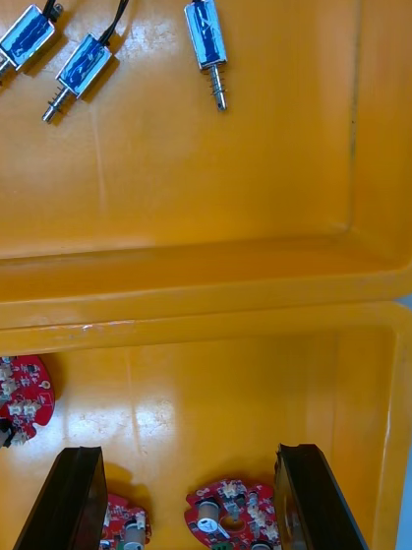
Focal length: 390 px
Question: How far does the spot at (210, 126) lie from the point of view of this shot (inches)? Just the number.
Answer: 8.7

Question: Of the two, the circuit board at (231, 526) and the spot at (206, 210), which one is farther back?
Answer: circuit board at (231, 526)

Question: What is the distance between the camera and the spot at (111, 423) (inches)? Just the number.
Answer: 10.8

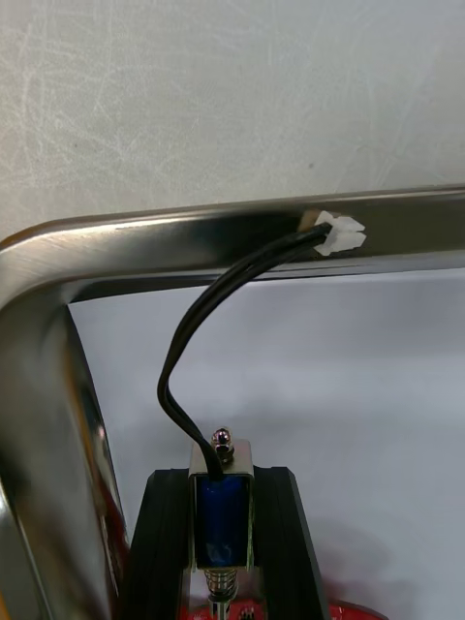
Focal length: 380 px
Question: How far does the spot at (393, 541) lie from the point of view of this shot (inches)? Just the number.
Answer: 5.1

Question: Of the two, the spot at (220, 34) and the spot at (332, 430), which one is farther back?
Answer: spot at (332, 430)

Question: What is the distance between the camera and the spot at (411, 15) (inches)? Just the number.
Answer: 3.4

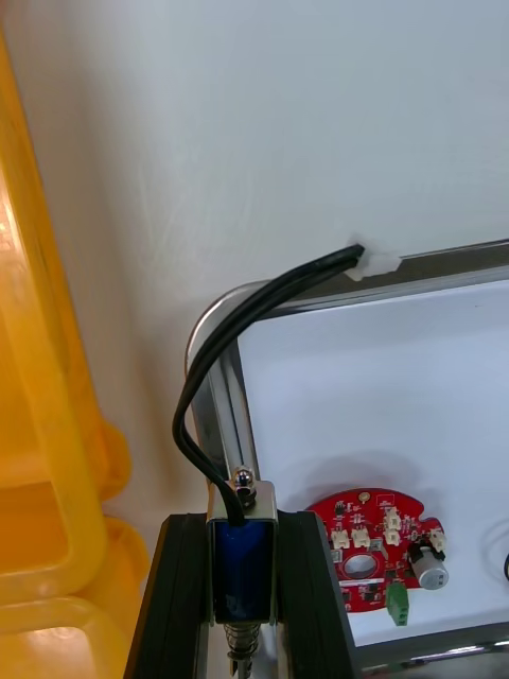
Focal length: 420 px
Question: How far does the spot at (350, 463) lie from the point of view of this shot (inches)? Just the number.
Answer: 9.1

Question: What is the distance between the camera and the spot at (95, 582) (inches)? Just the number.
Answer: 7.0

